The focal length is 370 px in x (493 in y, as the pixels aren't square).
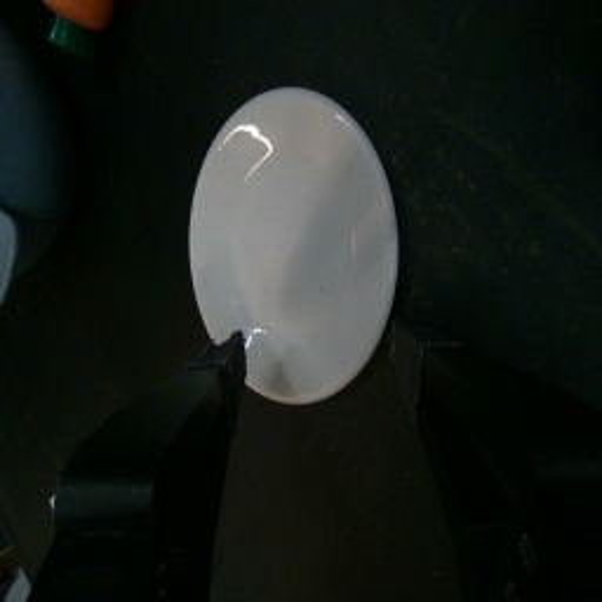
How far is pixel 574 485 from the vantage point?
0.233 feet

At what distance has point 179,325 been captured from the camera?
20.0 centimetres

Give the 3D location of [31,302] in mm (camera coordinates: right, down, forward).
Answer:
(-197, 2, 266)

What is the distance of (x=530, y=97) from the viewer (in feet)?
0.40

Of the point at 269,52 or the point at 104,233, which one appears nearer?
the point at 269,52

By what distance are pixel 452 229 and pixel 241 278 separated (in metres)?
0.09

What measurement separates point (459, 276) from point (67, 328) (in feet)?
0.81

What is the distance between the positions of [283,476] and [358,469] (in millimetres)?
39

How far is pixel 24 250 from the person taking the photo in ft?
0.61

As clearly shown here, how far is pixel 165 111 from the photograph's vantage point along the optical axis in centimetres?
19.3

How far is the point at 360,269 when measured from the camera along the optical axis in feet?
0.47

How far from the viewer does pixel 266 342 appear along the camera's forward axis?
16.3cm

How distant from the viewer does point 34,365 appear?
0.889 ft

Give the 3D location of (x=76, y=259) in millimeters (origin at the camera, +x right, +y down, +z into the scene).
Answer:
(-147, -19, 237)

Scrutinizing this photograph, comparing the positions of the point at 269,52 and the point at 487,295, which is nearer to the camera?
the point at 487,295

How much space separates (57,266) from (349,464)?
0.22m

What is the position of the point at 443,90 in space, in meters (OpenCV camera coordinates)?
(0.051, -0.057, 0.133)

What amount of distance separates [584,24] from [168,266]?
0.19 metres

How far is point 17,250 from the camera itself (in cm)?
18.1

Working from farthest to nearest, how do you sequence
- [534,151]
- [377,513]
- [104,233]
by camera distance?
[104,233], [377,513], [534,151]

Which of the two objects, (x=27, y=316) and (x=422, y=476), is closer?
(x=422, y=476)

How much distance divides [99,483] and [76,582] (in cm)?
1.2

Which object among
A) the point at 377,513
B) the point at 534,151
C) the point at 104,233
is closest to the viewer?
the point at 534,151
